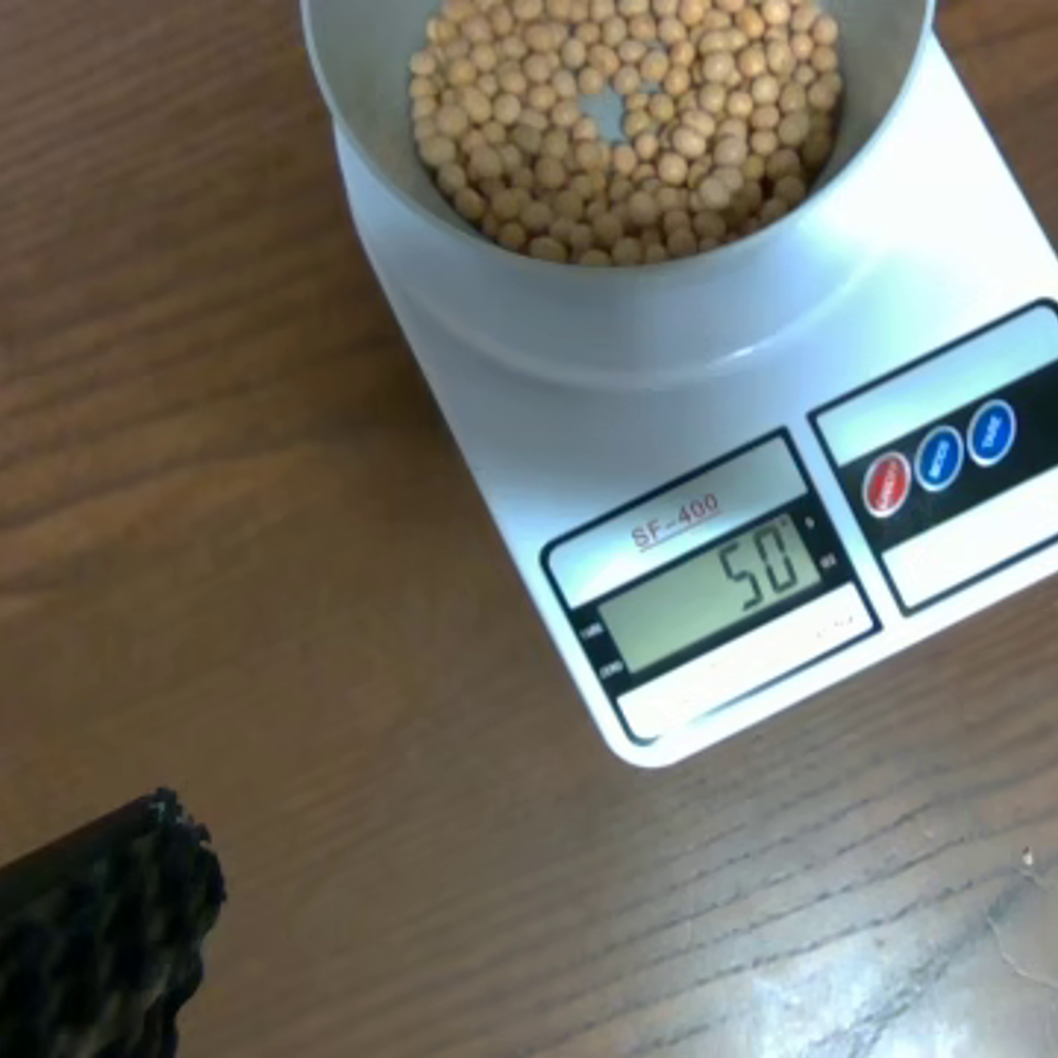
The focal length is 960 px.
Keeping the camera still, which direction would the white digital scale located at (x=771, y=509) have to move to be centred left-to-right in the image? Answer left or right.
Left.
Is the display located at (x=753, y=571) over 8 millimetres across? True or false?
True.
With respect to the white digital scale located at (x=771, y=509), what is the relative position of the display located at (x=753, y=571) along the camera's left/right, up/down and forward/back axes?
Left 4 millimetres, down 15 millimetres, forward 0 millimetres.
